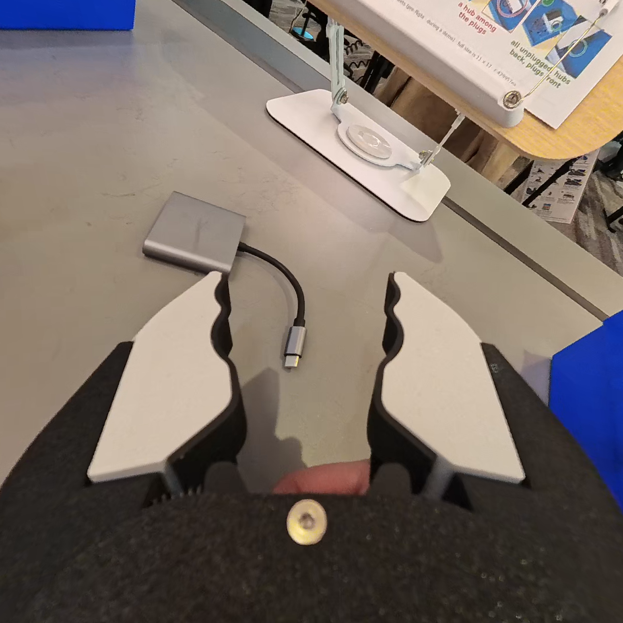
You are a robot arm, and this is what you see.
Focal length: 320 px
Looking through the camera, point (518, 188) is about 210.5 centimeters away.
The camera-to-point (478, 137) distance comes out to 128.5 centimeters.
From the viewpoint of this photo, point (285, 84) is 41.6 centimeters away.
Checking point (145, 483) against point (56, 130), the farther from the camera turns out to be point (56, 130).
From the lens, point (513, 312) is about 32.3 centimeters away.
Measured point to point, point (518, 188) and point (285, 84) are 225.1 centimeters apart.
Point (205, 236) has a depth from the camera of 20.7 centimeters.
